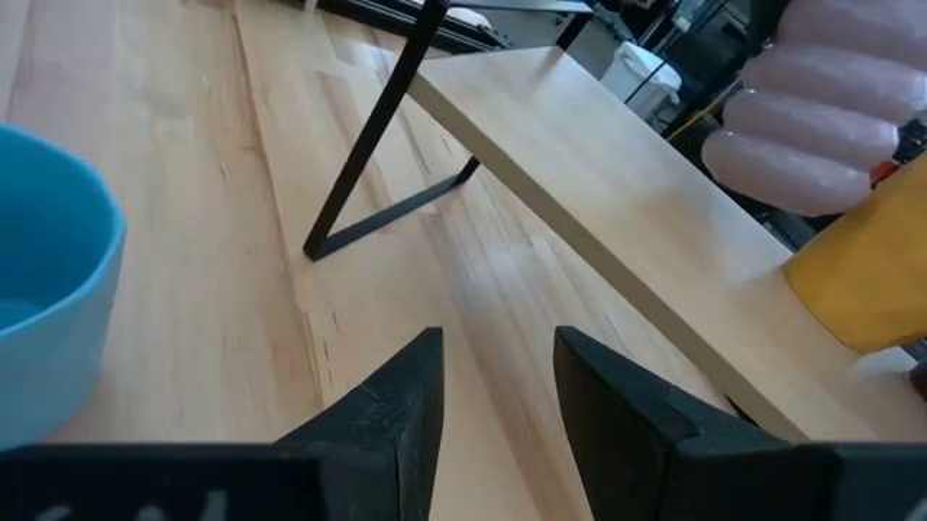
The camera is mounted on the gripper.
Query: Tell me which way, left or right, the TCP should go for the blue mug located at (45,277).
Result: Left
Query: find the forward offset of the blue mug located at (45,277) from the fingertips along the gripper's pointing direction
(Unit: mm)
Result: About 85mm
